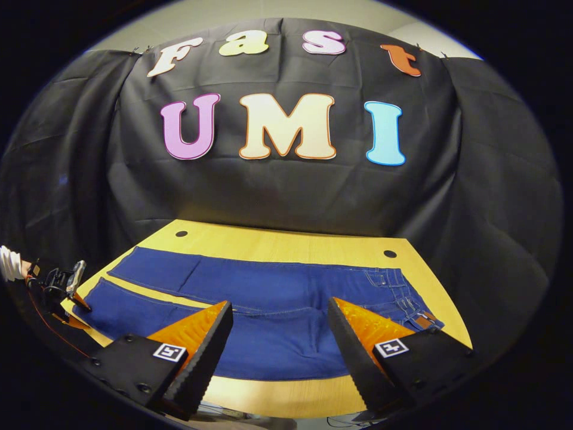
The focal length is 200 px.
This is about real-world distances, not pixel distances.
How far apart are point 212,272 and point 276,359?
0.306 meters

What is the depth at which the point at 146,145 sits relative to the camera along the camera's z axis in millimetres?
593

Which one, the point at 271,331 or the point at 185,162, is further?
the point at 185,162

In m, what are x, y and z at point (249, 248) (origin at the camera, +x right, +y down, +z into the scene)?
(-0.115, 0.118, 0.586)

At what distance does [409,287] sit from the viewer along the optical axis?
1.266ft

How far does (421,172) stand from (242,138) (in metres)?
0.640

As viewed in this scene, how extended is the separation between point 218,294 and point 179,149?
0.586 meters

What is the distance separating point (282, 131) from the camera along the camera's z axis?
0.558 m

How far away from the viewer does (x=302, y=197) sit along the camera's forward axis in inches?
24.94

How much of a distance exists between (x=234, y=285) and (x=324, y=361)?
11.38 inches

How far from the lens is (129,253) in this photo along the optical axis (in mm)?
487

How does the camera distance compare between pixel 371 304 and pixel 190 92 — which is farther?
pixel 190 92

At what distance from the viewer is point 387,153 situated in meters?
0.549

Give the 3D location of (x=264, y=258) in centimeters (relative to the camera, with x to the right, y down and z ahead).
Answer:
(-6.3, 14.2, 54.1)

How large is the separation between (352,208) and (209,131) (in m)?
0.580

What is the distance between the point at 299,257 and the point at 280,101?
0.564m

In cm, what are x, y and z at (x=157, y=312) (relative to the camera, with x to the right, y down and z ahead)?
(-28.5, 24.3, 30.1)

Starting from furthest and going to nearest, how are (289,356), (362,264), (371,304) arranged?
(362,264) > (371,304) > (289,356)

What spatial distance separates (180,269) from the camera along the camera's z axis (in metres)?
0.458

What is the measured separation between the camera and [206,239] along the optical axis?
0.623 metres

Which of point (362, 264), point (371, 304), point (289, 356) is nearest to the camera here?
point (289, 356)

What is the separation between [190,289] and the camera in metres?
0.394
